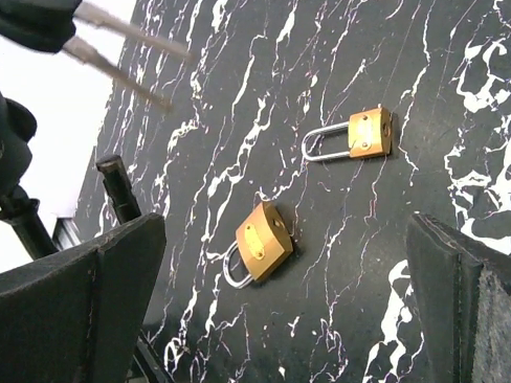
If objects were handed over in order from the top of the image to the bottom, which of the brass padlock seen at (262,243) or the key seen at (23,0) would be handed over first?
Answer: The key
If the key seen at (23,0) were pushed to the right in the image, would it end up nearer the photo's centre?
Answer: Yes
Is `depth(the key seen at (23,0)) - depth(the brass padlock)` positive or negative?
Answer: Negative
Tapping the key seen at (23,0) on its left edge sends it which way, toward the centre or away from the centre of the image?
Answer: Toward the centre
